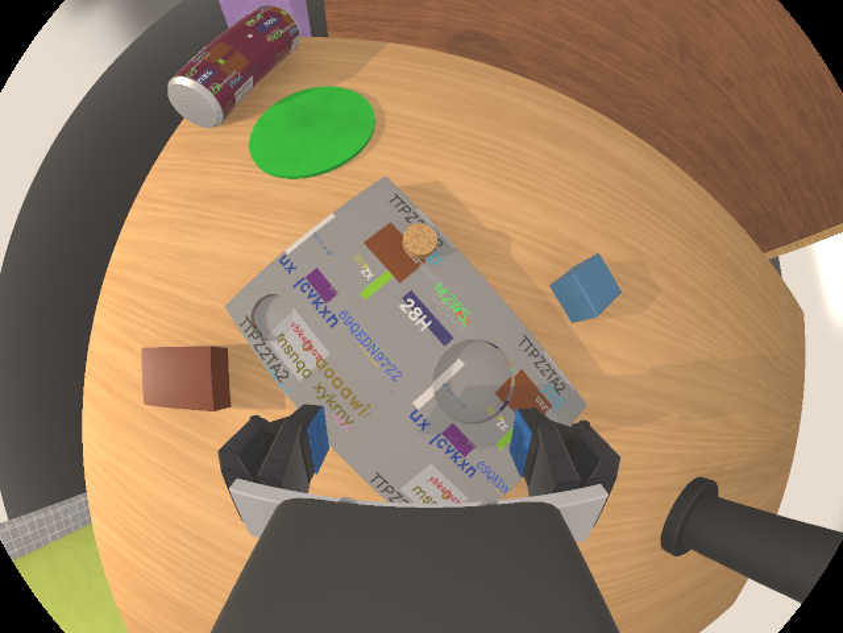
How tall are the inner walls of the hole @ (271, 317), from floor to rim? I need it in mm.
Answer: 4
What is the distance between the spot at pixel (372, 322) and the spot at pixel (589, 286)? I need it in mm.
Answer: 128
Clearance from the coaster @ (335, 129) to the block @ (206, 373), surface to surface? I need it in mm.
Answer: 121
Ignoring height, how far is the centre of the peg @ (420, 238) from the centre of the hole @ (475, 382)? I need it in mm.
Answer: 83
